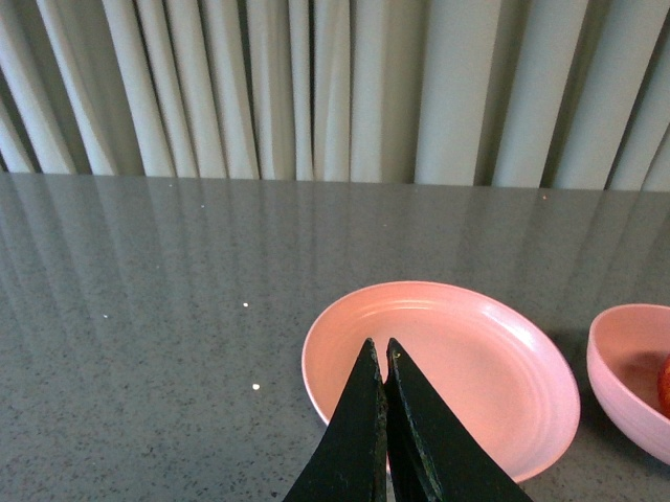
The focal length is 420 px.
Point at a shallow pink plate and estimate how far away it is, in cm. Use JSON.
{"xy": [492, 365], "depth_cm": 32.8}
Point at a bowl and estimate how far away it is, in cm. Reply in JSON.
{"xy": [629, 335], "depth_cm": 32.1}
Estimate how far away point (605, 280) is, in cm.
45.3
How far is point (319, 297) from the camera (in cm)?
41.1
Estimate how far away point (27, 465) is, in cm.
25.4
